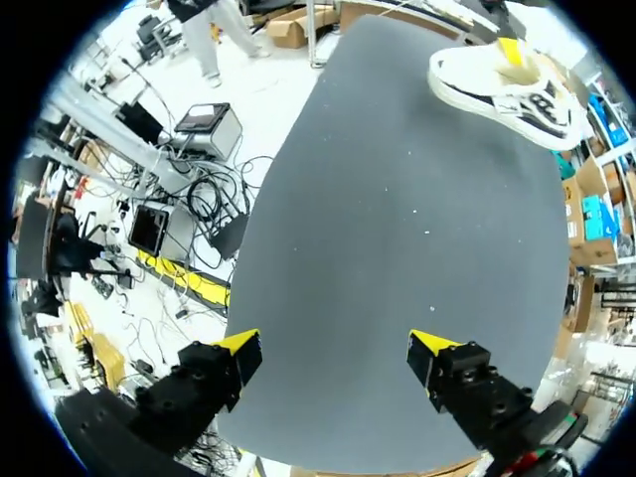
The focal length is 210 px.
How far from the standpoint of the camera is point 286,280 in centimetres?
23.8

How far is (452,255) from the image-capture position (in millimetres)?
249

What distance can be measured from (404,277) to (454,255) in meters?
0.082

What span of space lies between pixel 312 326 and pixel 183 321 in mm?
1126

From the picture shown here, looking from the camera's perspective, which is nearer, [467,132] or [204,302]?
[467,132]

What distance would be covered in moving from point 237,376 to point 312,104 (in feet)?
1.124

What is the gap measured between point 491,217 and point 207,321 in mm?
1227

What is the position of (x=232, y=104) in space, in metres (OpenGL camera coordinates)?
(-0.672, 1.009, -1.021)

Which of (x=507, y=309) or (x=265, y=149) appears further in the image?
(x=265, y=149)

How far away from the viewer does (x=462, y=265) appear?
24.8 centimetres

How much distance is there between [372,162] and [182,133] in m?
0.999

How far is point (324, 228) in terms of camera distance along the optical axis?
0.245 metres

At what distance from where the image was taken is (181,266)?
914 mm

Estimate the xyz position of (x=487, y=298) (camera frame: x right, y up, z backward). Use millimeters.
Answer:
(234, -66, -246)

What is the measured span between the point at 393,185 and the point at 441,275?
0.134 meters

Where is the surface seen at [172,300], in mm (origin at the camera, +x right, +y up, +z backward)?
(-930, -270, -938)

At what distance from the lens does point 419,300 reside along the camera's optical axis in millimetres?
241

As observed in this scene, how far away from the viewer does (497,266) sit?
0.822 feet

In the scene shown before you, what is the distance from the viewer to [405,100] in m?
0.271

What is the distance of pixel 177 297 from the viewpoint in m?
0.940

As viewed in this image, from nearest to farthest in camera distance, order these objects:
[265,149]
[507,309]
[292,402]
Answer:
[292,402] < [507,309] < [265,149]

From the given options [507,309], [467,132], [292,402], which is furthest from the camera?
[467,132]
